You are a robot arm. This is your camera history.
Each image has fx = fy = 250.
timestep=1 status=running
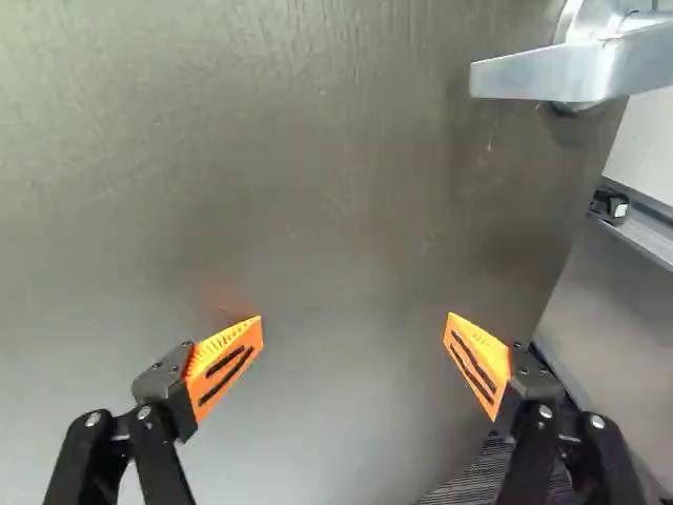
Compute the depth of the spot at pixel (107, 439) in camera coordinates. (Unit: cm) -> 9.3
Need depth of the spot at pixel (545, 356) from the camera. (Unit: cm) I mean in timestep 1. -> 95.3
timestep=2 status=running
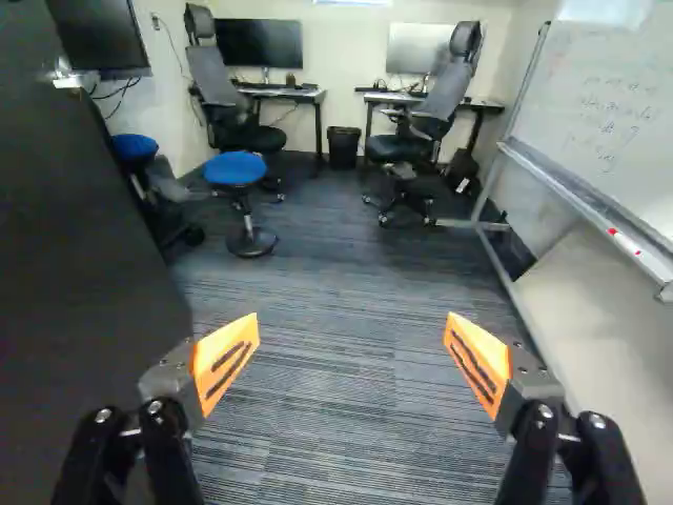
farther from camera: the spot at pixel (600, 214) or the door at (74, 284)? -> spot at pixel (600, 214)
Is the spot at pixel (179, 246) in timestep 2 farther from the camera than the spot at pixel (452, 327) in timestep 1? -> yes
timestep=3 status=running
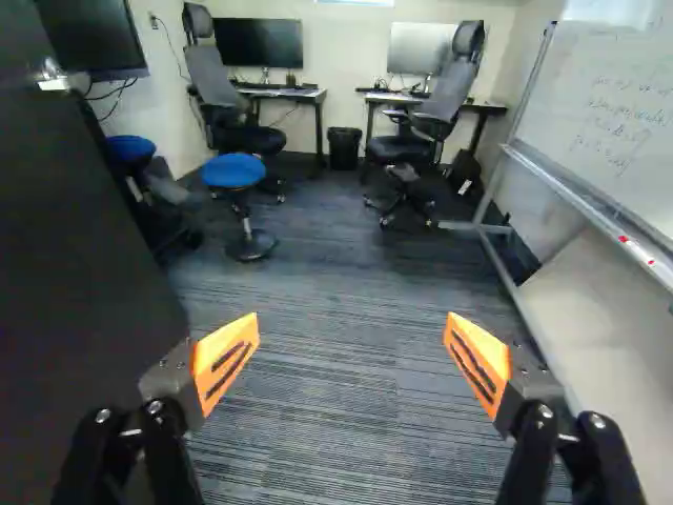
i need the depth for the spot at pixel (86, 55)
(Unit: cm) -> 110.9
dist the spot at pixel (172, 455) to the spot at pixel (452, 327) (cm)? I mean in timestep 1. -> 16.0
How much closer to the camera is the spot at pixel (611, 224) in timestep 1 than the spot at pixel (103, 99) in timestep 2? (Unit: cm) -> 89.3
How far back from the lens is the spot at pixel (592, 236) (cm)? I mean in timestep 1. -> 77.5
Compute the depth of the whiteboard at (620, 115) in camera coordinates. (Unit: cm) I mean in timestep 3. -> 81.4
